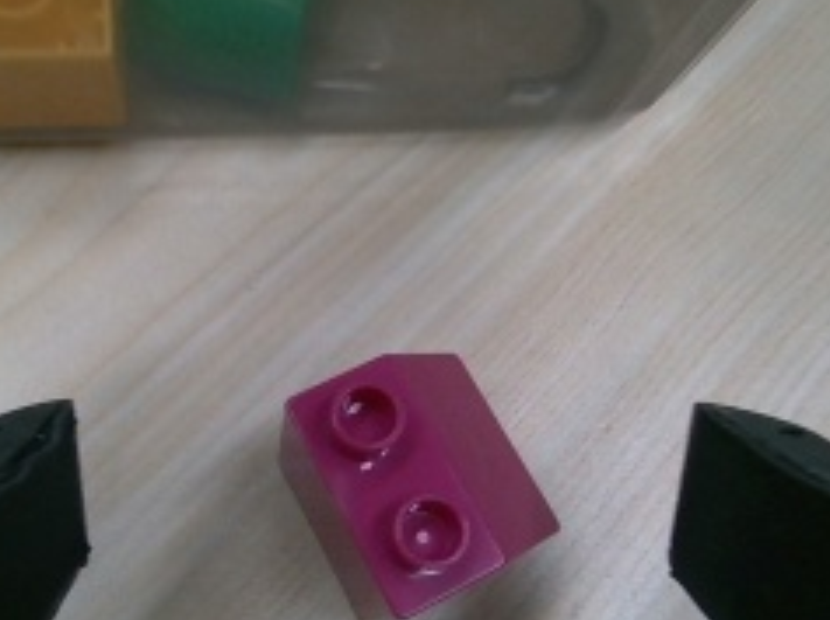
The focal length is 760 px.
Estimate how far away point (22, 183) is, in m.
0.141
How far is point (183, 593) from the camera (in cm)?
12.0
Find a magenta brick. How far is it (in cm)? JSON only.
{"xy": [418, 488], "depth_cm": 9.8}
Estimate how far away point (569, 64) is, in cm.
12.9
